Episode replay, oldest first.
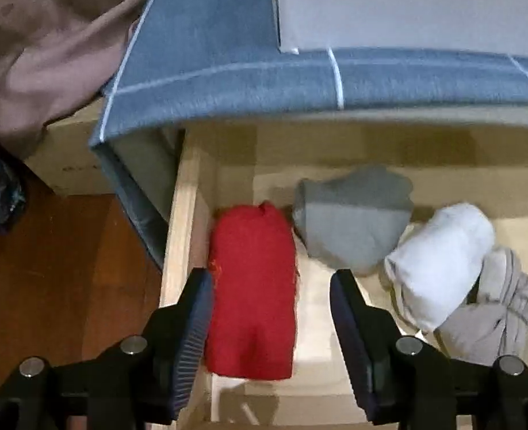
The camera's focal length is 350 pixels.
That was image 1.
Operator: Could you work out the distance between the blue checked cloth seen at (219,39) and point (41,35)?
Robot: 508mm
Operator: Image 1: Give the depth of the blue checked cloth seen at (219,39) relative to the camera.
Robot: 195mm
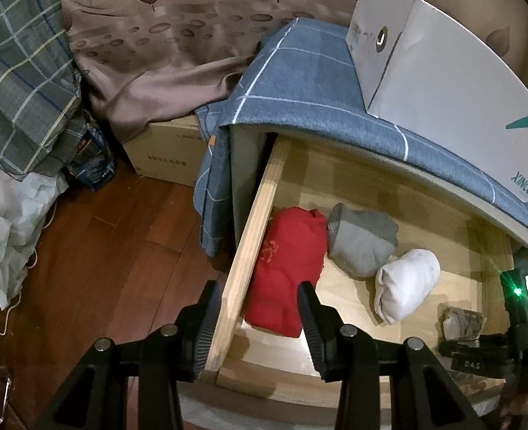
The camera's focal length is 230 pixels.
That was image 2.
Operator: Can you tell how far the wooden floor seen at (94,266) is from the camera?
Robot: 512mm
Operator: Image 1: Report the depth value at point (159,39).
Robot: 201mm
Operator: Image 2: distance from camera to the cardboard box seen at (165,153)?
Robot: 532mm
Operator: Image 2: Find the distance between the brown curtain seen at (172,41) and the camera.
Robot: 399mm
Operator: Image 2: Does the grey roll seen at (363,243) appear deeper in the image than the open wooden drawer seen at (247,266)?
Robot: yes
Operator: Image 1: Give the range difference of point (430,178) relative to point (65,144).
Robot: -220mm
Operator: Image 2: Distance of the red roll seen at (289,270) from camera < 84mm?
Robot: no
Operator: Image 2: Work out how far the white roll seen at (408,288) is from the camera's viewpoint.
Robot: 197mm
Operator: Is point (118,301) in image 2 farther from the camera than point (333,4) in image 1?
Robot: yes
